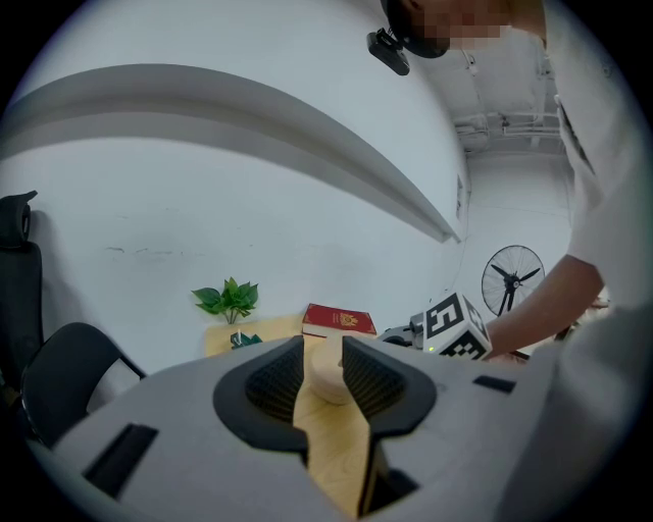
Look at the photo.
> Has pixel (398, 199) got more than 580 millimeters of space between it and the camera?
Yes.
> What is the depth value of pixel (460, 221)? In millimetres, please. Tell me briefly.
1810 millimeters.
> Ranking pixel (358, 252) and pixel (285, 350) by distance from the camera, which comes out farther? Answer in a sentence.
Pixel (358, 252) is further away.
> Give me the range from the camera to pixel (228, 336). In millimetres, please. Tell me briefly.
432 millimeters or so.
